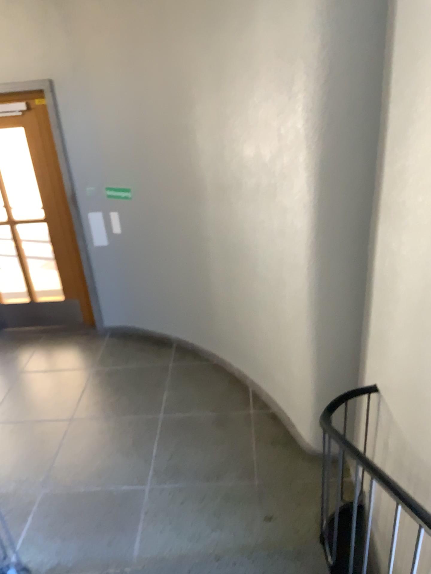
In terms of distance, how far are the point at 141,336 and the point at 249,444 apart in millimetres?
1856

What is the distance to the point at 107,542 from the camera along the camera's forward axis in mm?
2867

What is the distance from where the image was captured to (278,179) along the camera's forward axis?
115 inches

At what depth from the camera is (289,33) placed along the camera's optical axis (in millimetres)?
2447

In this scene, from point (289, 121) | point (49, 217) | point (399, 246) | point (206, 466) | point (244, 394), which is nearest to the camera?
point (399, 246)

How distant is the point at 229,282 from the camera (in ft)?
12.8

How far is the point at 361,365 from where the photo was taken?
294 centimetres

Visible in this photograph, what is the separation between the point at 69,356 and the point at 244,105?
2.93 meters

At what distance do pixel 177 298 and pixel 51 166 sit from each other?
171 centimetres

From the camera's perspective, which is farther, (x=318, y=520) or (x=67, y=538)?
(x=67, y=538)

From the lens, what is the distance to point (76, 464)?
135 inches

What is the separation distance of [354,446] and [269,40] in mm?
2431

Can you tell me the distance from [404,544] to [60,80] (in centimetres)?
404

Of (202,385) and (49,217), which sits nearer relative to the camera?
(202,385)

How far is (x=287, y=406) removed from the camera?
3.60 m

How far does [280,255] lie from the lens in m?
3.16

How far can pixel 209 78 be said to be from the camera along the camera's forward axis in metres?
3.28

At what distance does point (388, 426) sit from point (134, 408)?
2177 millimetres

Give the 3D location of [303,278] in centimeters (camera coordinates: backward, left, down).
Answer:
(-295, -54, -2)

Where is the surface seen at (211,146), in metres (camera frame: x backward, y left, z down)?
(-3.49, 0.03, -0.98)

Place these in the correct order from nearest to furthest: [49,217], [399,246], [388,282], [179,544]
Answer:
[399,246]
[388,282]
[179,544]
[49,217]

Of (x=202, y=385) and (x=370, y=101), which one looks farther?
(x=202, y=385)

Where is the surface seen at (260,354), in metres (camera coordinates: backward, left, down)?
(-3.83, -0.37, 0.59)
